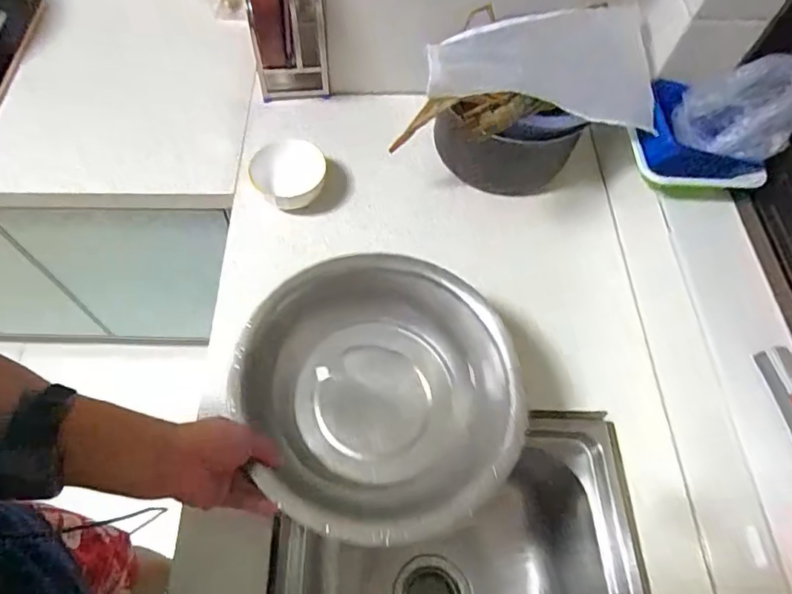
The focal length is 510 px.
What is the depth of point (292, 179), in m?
0.782
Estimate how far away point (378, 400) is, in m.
0.545
